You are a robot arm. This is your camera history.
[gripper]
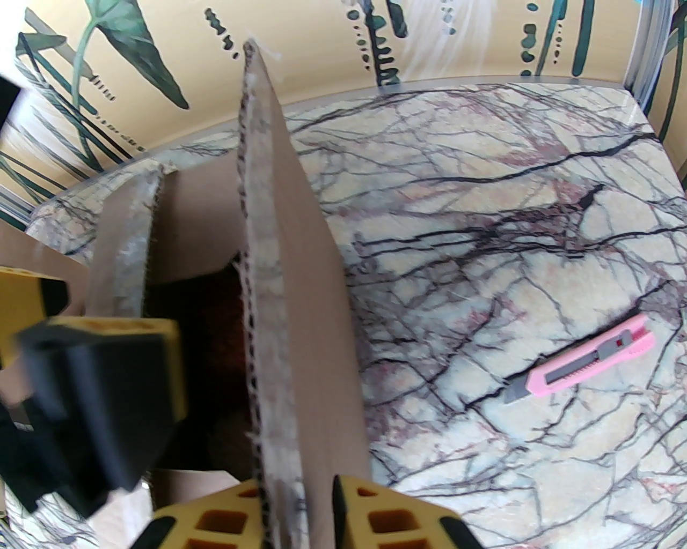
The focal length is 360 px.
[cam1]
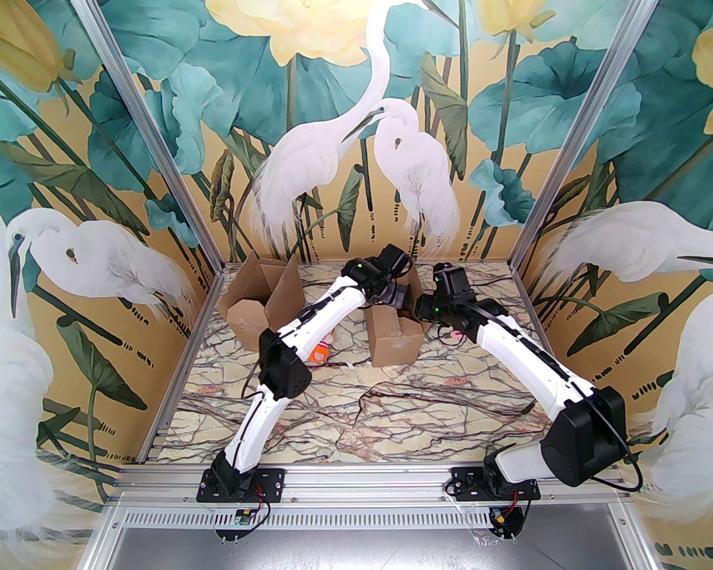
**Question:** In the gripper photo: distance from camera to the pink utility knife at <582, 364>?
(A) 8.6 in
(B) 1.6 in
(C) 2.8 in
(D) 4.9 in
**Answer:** (A) 8.6 in

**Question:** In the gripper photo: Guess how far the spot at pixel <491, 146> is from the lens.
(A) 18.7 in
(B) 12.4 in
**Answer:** (B) 12.4 in

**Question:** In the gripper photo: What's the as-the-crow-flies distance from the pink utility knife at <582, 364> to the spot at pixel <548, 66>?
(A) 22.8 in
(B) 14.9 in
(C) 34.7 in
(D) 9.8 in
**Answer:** (B) 14.9 in

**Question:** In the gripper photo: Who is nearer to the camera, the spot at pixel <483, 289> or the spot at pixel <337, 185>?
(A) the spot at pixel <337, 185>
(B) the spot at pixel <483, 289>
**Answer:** (B) the spot at pixel <483, 289>

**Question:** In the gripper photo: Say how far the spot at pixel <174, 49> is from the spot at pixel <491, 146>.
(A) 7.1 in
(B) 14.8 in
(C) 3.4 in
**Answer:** (B) 14.8 in

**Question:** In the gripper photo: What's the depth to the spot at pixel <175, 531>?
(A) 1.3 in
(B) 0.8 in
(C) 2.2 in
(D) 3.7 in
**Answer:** (C) 2.2 in

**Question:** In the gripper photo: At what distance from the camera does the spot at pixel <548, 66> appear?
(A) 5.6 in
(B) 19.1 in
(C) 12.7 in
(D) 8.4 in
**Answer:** (C) 12.7 in

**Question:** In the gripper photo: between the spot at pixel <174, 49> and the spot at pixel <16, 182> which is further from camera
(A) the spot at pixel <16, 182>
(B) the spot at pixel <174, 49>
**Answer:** (A) the spot at pixel <16, 182>

